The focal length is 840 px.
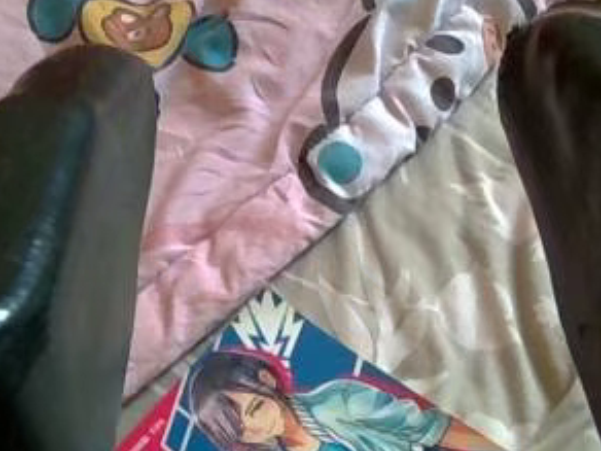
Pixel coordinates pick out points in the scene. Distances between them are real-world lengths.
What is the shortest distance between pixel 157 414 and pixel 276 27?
0.243 meters

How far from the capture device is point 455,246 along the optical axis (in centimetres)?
46.0

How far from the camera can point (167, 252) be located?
43.8cm

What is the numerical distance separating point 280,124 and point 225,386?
0.161 metres

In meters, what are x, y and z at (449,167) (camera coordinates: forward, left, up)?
(0.490, -0.089, 0.035)

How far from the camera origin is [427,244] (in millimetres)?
461

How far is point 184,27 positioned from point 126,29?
0.112 feet

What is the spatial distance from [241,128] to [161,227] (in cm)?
7.8

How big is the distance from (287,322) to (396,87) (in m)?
0.165

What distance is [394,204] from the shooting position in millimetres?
474

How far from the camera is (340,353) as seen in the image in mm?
410

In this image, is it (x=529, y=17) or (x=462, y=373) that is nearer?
(x=462, y=373)

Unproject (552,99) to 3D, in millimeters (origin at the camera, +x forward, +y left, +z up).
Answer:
(84, -26, 13)

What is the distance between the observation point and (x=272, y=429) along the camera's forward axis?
0.389m

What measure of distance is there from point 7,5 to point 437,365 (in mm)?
326

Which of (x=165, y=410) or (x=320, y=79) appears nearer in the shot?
(x=165, y=410)

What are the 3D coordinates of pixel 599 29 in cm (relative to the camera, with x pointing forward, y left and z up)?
(8.3, -3.0, 2.0)

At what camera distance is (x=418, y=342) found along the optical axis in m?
0.425

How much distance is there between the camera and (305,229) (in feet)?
1.479

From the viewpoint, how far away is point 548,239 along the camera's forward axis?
0.091 meters
